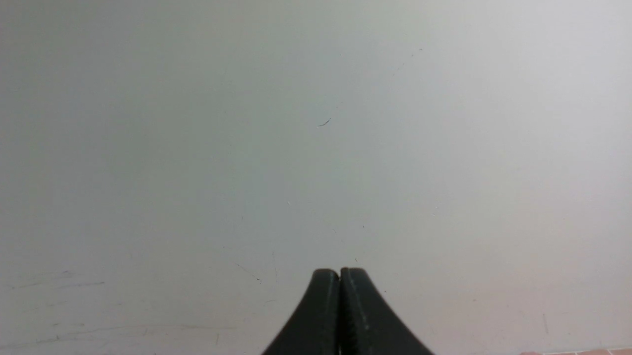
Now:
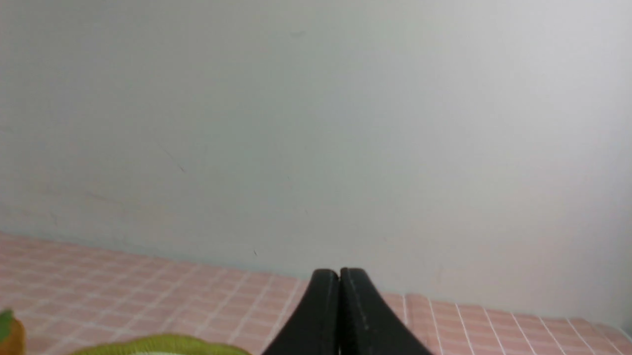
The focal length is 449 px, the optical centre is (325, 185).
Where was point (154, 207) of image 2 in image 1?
[241, 321]
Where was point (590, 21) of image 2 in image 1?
[603, 30]
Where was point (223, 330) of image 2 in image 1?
out of view
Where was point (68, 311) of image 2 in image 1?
out of view
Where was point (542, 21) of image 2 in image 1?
[555, 45]
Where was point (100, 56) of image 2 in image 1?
[166, 198]
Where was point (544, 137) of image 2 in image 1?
[600, 151]
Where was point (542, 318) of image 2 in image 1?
out of view
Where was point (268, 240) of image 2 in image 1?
hidden
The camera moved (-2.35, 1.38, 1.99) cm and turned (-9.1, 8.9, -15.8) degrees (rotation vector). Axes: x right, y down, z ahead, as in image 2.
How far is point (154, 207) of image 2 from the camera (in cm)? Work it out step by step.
Same point in image 1: (241, 321)
Lens distortion: small
Corrected for the turn = (241, 321) rotated by (9.1, -8.9, 15.8) degrees = (145, 214)
Disparity in x = 145 − 154 = -9 px, too small to triangulate
Depth by eye ≈ 81.4 cm
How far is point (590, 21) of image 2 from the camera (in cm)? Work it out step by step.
Same point in image 1: (603, 30)
Lens distortion: small
Corrected for the turn = (603, 30) rotated by (9.1, -8.9, 15.8) degrees = (566, 36)
Disparity in x = 566 − 590 = -24 px
Pixels from centre = 566 − 325 = 241 px
Depth = (focal length × move right − pixels from centre × move ahead) / disparity = (449 × (-2.35) − 241 × 1.99) / (-24) = (-1055.15 − 479.59) / (-24) = -1534.74 / (-24) = 63.9 cm
